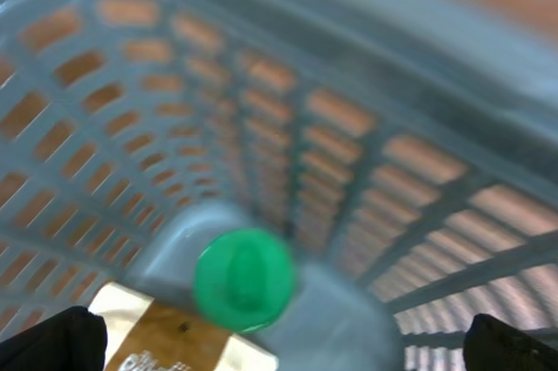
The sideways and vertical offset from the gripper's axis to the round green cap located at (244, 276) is 23 millimeters to the left and 86 millimeters down.
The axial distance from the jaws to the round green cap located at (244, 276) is 132 millimeters.
